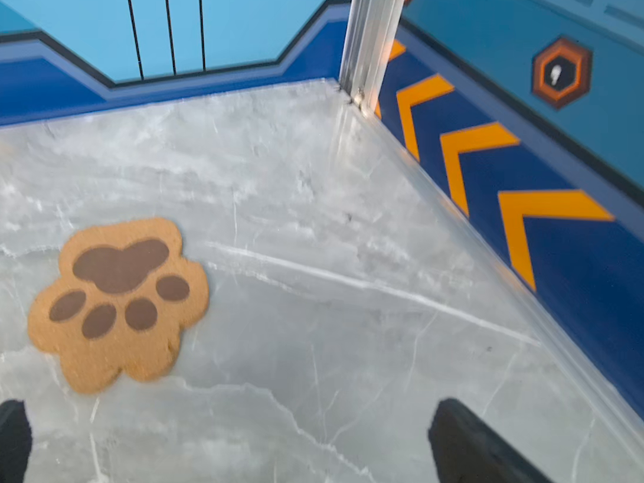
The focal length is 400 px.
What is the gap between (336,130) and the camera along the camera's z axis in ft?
1.363

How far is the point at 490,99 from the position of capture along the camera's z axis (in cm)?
37.4

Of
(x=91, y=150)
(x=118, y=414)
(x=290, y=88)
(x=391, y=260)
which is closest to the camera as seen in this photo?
(x=118, y=414)

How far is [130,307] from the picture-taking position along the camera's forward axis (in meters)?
0.248

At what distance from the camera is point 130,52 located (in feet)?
1.245

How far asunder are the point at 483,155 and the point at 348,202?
13.8 centimetres

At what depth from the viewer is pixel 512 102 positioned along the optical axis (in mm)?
357

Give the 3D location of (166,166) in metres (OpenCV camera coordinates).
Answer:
(-0.145, -0.065, 0.344)

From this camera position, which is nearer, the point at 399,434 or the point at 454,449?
the point at 454,449

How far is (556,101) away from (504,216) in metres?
0.103

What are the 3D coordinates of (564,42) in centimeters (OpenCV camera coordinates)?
(16.5, -13.2, 30.8)

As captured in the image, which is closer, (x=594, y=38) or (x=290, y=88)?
(x=594, y=38)

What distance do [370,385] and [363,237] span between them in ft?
0.359

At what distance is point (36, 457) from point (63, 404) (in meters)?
0.026

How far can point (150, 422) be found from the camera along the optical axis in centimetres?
21.9

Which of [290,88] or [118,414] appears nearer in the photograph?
[118,414]

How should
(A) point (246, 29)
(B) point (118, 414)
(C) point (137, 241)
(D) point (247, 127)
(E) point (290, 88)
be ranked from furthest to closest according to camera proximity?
(E) point (290, 88)
(A) point (246, 29)
(D) point (247, 127)
(C) point (137, 241)
(B) point (118, 414)

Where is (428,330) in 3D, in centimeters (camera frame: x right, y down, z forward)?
(6.5, 5.2, 29.0)

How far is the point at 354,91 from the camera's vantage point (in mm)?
512

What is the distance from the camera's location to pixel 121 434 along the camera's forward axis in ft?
0.696

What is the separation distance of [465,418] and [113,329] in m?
0.215

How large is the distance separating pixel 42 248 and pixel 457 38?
400 millimetres

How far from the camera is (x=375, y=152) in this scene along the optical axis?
40.1 centimetres
